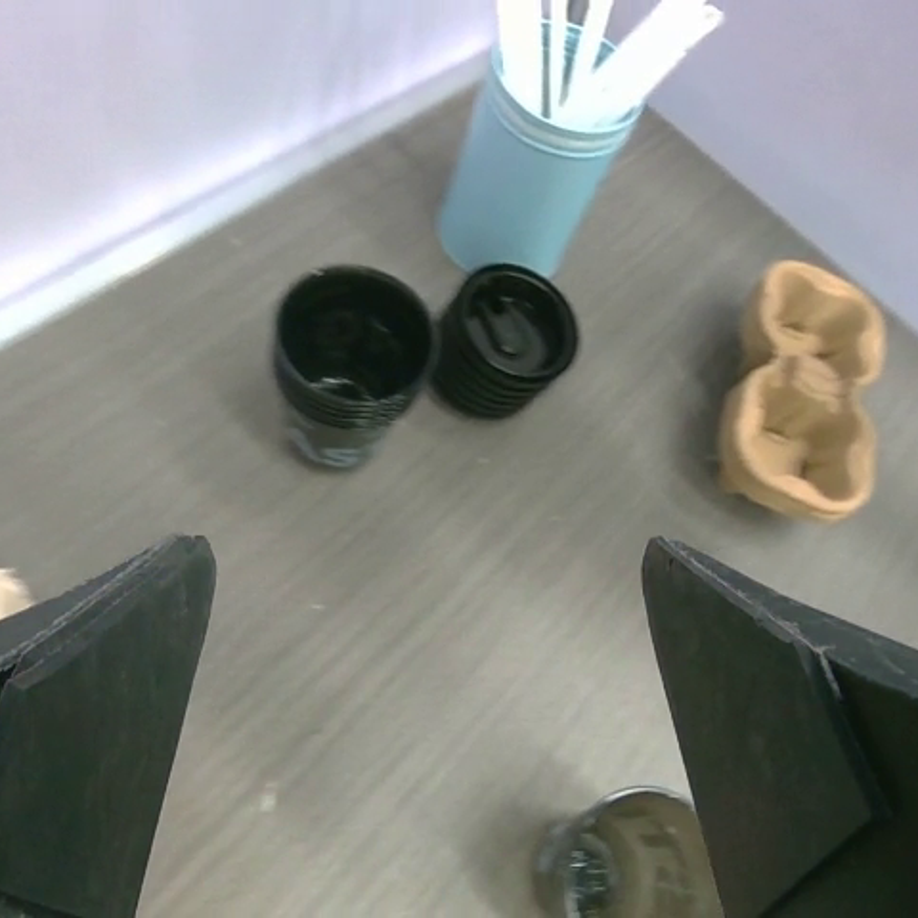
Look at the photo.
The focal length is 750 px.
(1) Swiping the small round black takeout cup @ column 354, row 352 toward the gripper: left or right, from the camera's view?
Solution: Right
(2) If a laser pointer's dot moved from the small round black takeout cup @ column 354, row 352 to the light blue cup @ column 528, row 173 on a screen displaying this picture, would it travel right or left?
Solution: Right
